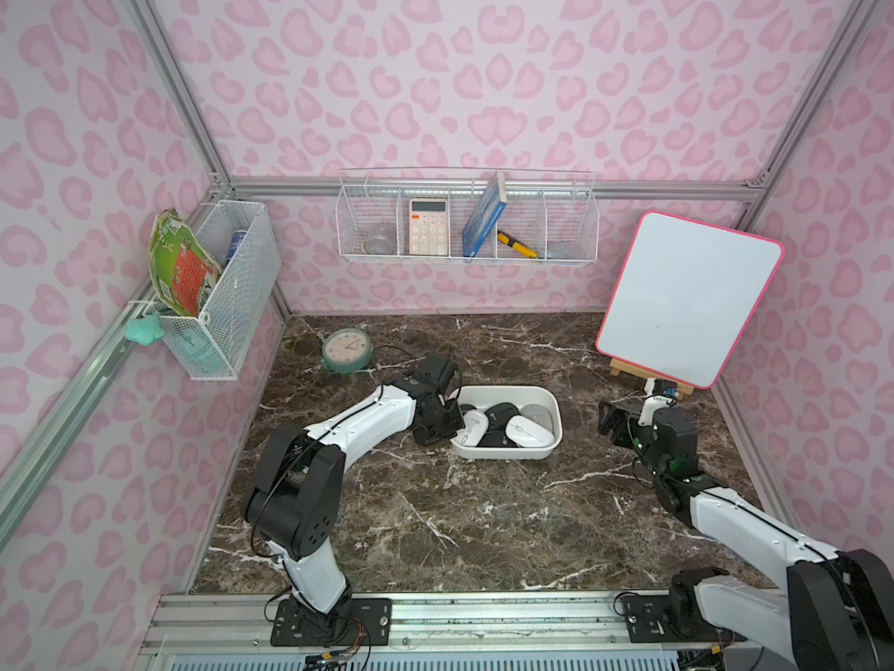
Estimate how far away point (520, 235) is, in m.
1.072
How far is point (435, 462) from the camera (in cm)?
94.6
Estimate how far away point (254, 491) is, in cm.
49.1
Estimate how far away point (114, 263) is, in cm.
69.3
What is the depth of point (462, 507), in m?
0.882
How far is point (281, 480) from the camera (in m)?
0.520
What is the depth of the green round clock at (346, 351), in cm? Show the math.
Real span ≈ 13.4 cm
Endpoints: (321, 351), (372, 351)
Span in pixels = 372 − 321 = 51 px
Focal length ≈ 430 px
Depth = focal length × real span ÷ span in pixels = 430 × 13.4 ÷ 51 = 113.0 cm
